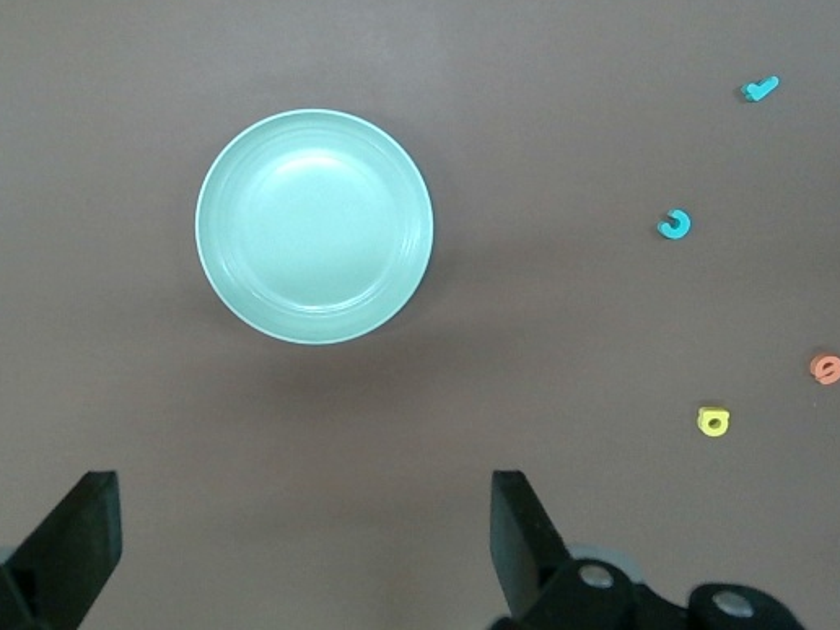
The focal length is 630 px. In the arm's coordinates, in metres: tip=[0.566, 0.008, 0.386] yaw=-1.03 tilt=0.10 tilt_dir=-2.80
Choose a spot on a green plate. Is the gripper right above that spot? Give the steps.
Green plate: at (313, 228)
Where the gripper would land: (344, 235)
Offset right in the image ≈ -0.026 m
Offset up in the image ≈ 0.007 m
Image right, in the arm's axes = (cos(yaw), sin(yaw)) = (cos(-1.03), sin(-1.03)) = (0.515, -0.857)
Image up, in the arm's axes = (-sin(yaw), cos(yaw)) = (0.857, 0.515)
Move = offset right * image right + offset up * image up = -0.026 * (0.515, -0.857) + 0.007 * (0.857, 0.515) = (-0.007, 0.026) m
Target = tip + move = (0.566, 0.008) + (-0.007, 0.026) = (0.559, 0.034) m
Distance to move = sqrt((-0.007)^2 + 0.026^2) = 0.027 m
Lined up (within 0.02 m)? 0.027 >= 0.02, so no
